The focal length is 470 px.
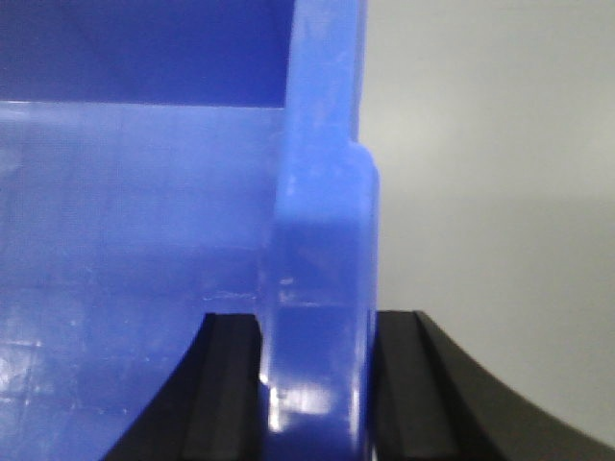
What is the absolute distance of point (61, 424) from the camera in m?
0.257

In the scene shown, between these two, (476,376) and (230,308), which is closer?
(476,376)

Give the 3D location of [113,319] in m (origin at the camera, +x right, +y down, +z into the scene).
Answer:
(-0.106, 0.057, 0.261)

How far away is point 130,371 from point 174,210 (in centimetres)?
9.3

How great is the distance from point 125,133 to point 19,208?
8.3cm

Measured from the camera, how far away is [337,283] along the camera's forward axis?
0.092 m

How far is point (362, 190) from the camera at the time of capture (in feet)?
0.317

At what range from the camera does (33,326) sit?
0.274 meters

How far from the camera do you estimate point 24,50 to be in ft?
0.851

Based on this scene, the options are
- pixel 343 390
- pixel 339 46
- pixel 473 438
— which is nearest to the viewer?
pixel 473 438

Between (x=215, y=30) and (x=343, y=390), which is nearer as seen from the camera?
(x=343, y=390)

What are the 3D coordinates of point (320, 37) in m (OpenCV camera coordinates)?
(0.003, -0.041, 0.110)

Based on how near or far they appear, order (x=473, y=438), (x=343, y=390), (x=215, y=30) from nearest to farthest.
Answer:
(x=473, y=438)
(x=343, y=390)
(x=215, y=30)

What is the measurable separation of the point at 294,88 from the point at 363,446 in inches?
2.91

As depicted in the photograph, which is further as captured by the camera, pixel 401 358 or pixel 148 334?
pixel 148 334

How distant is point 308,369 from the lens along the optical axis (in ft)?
0.290

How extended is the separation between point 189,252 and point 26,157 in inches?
5.47

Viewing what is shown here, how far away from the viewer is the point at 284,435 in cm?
8.6

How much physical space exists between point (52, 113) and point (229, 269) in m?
0.154

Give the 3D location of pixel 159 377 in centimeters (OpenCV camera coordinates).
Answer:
(-8.3, 9.1, 26.8)

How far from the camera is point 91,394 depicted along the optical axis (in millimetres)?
260

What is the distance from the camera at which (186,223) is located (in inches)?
10.53

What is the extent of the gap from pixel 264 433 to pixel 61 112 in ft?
0.931
